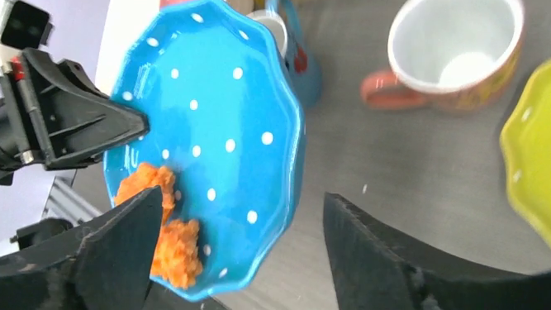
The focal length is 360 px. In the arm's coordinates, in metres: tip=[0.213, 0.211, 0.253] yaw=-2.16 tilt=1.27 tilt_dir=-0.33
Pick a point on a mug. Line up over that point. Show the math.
Mug: pixel (456, 30)
Where the gripper would land: (289, 210)
Offset right in the picture ≈ 0.074 m
Offset up in the picture ≈ 0.145 m
Picture right, in the arm's axes = (cos(yaw), sin(yaw)) = (cos(-2.16), sin(-2.16)) = (-0.556, -0.831)
Picture up, in the arm's axes = (-sin(yaw), cos(yaw)) = (0.831, -0.556)
Move = offset right · picture right + offset up · picture up = 0.074 · (-0.556, -0.831) + 0.145 · (0.831, -0.556) = (0.079, -0.142) m
New position = tip + move = (0.213, 0.211) + (0.079, -0.142) = (0.292, 0.069) m
Distance to move = √(0.079² + (-0.142)²) = 0.162 m
Already lined up (within 0.02 m)? 0.162 ≥ 0.02, so no
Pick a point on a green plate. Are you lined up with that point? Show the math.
Green plate: pixel (548, 132)
Where the gripper would land: (289, 210)
Offset right in the picture ≈ 0.115 m
Offset up in the picture ≈ 0.072 m
Picture right, in the arm's axes = (cos(yaw), sin(yaw)) = (cos(-2.16), sin(-2.16)) = (-0.556, -0.831)
Picture up, in the arm's axes = (-sin(yaw), cos(yaw)) = (0.831, -0.556)
Move = offset right · picture right + offset up · picture up = 0.115 · (-0.556, -0.831) + 0.072 · (0.831, -0.556) = (-0.004, -0.136) m
New position = tip + move = (0.213, 0.211) + (-0.004, -0.136) = (0.209, 0.075) m
Distance to move = √((-0.004)² + (-0.136)²) = 0.136 m
Lined up (within 0.02 m)? 0.136 ≥ 0.02, so no
